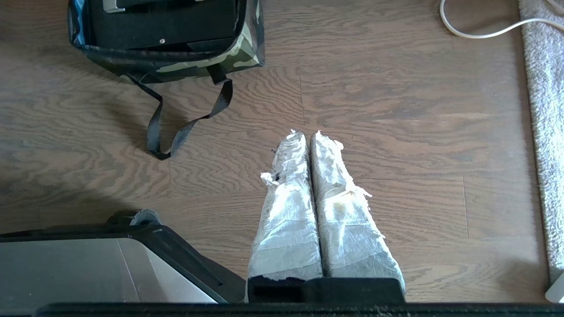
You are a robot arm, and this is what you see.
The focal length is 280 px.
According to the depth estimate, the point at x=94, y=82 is 0.64 meters from the camera.
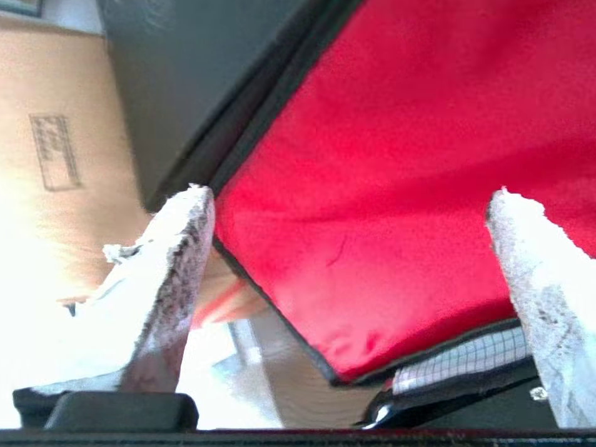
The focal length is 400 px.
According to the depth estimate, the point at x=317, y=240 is 0.28 meters from the camera.
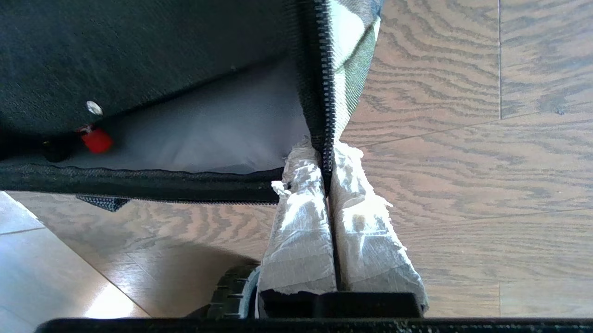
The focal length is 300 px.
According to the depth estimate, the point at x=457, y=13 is 0.23 meters from the camera.
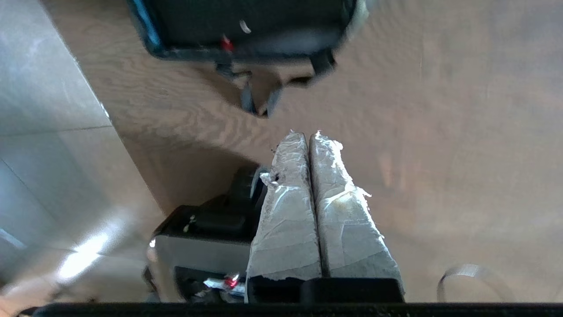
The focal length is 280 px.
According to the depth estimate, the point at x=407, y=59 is 0.47 meters from the camera.
